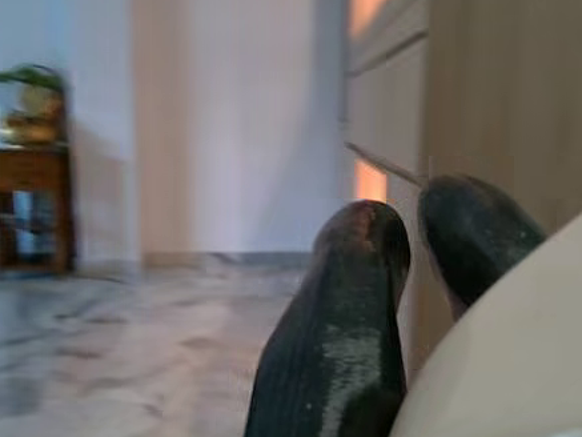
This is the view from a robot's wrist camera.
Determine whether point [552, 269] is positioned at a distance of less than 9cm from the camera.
yes

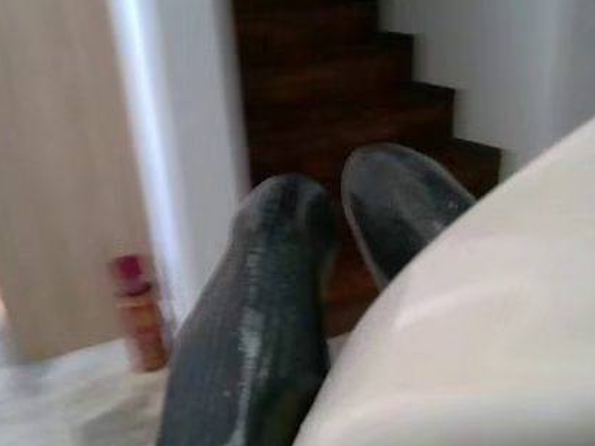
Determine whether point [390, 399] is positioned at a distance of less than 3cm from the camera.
no

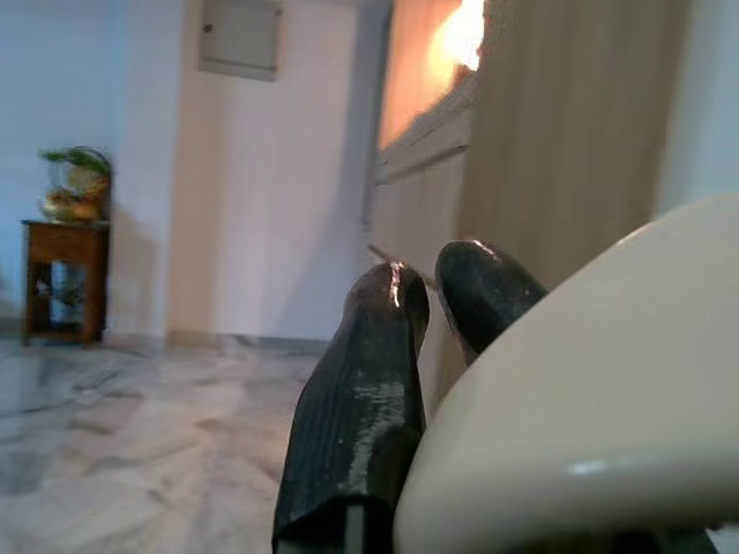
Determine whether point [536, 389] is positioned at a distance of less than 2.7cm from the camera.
no

